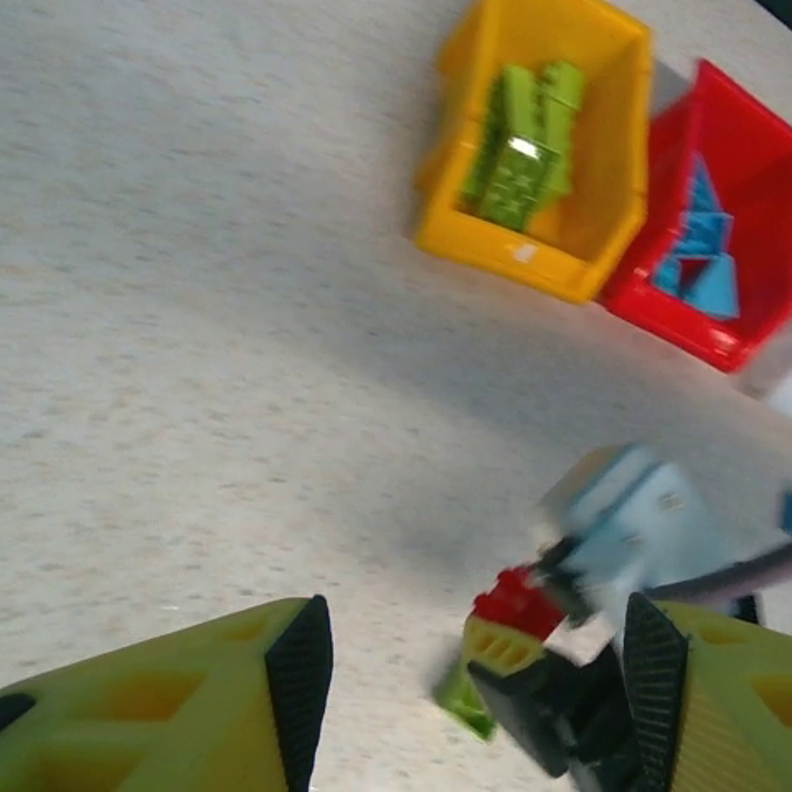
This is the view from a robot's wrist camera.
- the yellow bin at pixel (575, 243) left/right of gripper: right
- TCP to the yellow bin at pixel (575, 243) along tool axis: 14 inches
